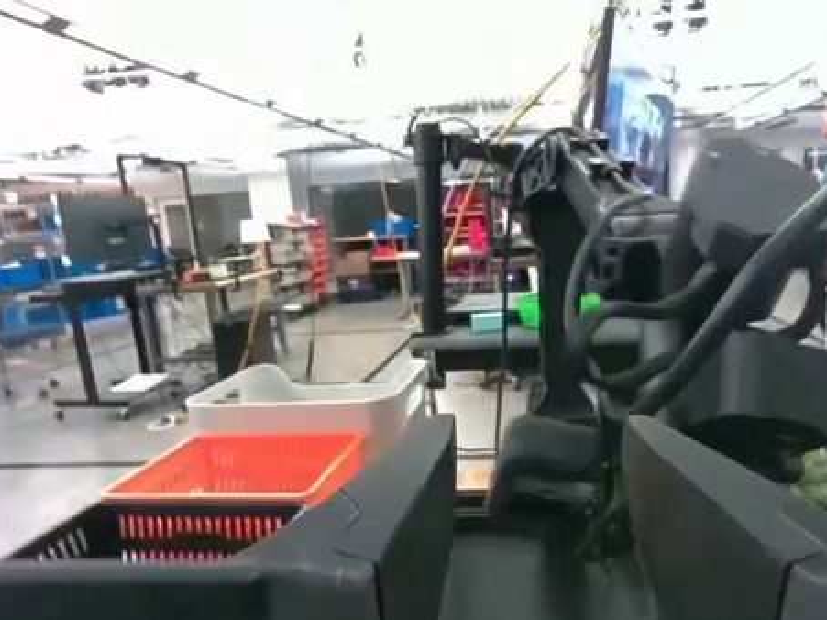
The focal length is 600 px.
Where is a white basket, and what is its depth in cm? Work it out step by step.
Location: (255, 402)
Opposite edges: (190, 414), (424, 406)
Size in pixels = √((424 - 190)² + (414 - 406)²) = 234 px
Real size ≈ 19.7 cm
Depth = focal length · real size / size in pixels = 600 · 19.7 / 234 = 50.5 cm
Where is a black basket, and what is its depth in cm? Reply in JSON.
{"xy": [162, 531], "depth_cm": 38.1}
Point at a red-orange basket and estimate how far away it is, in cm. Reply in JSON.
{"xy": [222, 466], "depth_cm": 49.1}
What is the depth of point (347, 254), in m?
5.054
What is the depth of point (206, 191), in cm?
481.3
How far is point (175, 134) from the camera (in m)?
4.687
